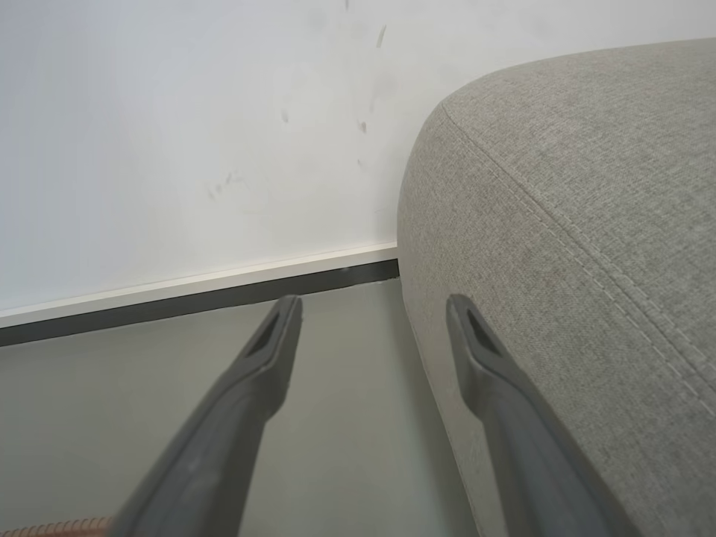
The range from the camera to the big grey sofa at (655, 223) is 122 mm.
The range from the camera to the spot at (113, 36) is 374 mm.
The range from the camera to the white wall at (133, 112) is 415 mm.
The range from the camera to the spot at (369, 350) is 494 mm.
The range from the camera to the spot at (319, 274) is 560 mm.
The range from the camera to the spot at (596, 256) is 130 mm.
